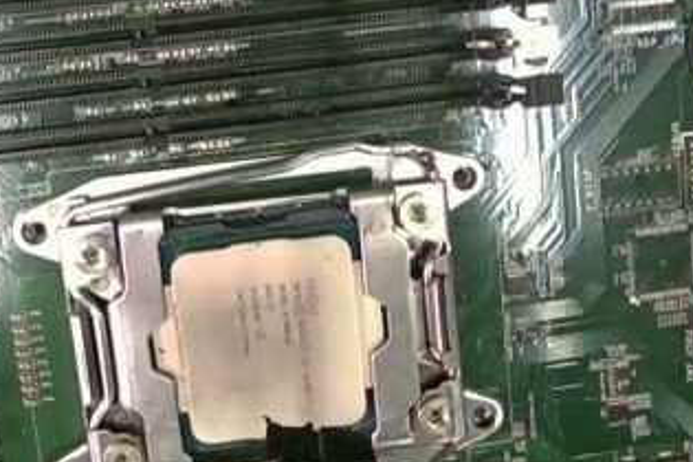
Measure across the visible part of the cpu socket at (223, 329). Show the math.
True size ~ 8.2 cm
Edges: (76, 350), (451, 299)
Apparent size = sqrt((451 - 76)**2 + (350 - 299)**2) = 378 px
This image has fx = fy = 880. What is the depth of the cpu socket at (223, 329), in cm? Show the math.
Depth = focal length * true size / apparent size = 880 * 8.2 / 378 = 19.1 cm
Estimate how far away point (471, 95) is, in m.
0.191
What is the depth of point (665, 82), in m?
0.197
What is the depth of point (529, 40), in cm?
17.8
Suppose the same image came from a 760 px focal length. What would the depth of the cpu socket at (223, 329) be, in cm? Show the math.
Depth = focal length * true size / apparent size = 760 * 8.2 / 378 = 16.5 cm
